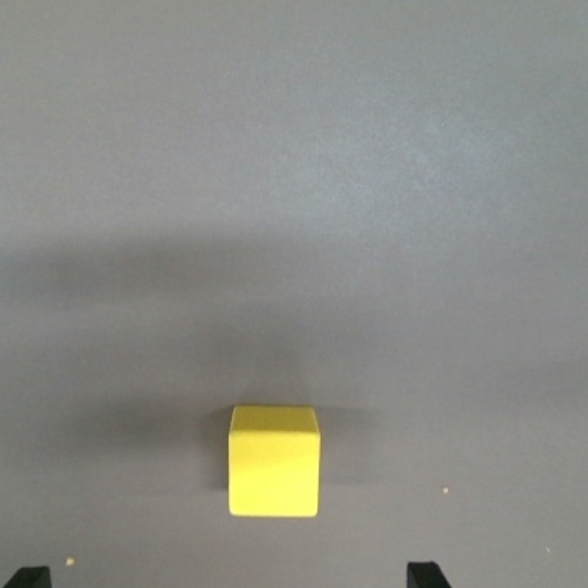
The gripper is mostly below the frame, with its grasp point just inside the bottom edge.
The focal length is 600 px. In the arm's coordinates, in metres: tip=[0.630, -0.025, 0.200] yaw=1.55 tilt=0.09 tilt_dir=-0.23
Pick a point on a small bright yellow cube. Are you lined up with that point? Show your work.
Small bright yellow cube: at (274, 442)
Going straight down, the gripper lands at: (254, 383)
Offset right in the image: about 0.011 m
Offset up in the image: about -0.022 m
Image right, in the arm's axes = (cos(yaw), sin(yaw)) = (cos(1.55), sin(1.55)) = (0.021, 1.000)
Image up, in the arm's axes = (-sin(yaw), cos(yaw)) = (-1.000, 0.021)
Move = offset right * image right + offset up * image up = 0.011 * (0.021, 1.000) + (-0.022) * (-1.000, 0.021) = (0.022, 0.011) m
Target = tip + move = (0.630, -0.025) + (0.022, 0.011) = (0.652, -0.014) m
Distance to move = sqrt(0.022^2 + 0.011^2) = 0.025 m
Lined up (within 0.02 m)? 0.025 >= 0.02, so no
